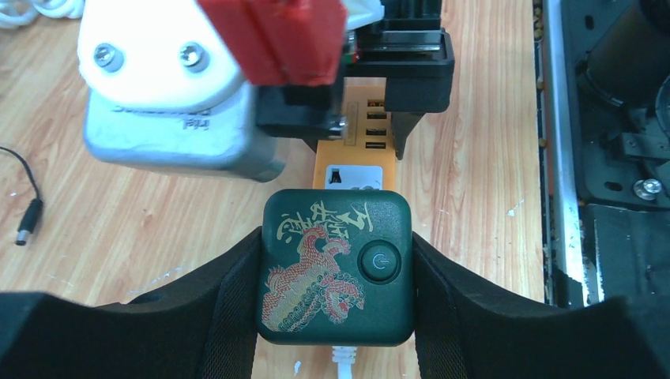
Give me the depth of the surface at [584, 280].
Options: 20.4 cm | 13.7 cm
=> 20.4 cm
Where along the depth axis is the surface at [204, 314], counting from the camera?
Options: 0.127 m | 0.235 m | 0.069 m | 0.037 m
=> 0.069 m
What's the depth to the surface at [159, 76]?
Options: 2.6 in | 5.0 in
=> 2.6 in
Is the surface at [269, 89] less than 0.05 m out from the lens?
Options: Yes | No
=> No
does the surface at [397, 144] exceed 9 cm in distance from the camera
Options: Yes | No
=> Yes
